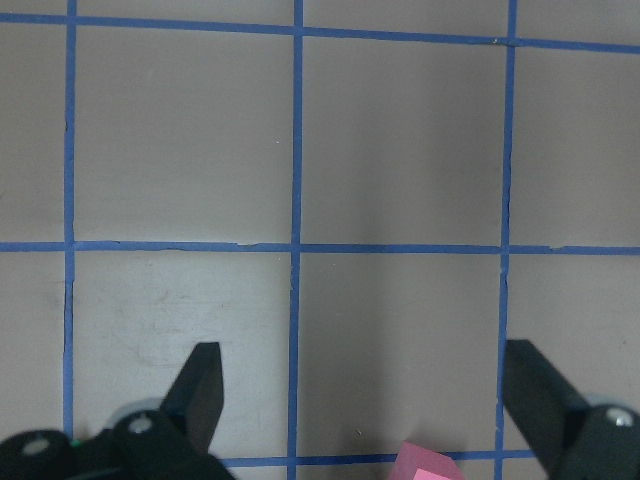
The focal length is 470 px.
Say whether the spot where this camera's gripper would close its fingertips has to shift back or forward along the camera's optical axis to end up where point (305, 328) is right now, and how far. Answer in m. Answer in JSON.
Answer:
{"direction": "forward", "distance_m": 0.356}

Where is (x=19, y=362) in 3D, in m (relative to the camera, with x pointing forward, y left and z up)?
(0.489, 0.324, -0.131)

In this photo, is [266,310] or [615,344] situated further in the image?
[615,344]

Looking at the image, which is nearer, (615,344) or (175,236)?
(175,236)

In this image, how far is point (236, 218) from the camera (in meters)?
0.505

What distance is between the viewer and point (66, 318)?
49.2 cm

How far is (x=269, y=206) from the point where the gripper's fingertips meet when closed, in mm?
364

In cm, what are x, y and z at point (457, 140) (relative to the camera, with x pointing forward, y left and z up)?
(52.4, -14.5, 10.9)

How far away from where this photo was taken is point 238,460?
512 mm

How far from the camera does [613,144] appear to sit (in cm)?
54.0

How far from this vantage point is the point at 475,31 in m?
0.522

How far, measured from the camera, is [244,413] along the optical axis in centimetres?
51.2

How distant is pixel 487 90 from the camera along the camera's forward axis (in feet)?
1.723

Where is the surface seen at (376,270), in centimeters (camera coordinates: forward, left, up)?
(52.0, -5.4, -3.6)

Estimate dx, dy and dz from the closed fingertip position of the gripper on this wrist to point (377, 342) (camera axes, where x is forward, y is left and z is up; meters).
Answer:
(0.363, -0.044, -0.078)

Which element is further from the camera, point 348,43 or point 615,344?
point 615,344

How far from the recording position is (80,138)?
48.8 cm

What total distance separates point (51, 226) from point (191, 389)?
0.455 m

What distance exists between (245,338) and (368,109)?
11.20 inches

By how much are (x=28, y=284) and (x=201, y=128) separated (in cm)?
24.4

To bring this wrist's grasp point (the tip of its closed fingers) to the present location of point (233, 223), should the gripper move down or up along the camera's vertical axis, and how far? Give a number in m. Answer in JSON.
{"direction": "up", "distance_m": 0.054}

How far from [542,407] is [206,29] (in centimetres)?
49.7

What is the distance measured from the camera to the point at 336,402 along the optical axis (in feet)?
1.707

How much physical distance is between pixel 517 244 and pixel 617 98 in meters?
0.207

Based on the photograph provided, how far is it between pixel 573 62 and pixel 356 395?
1.482 ft
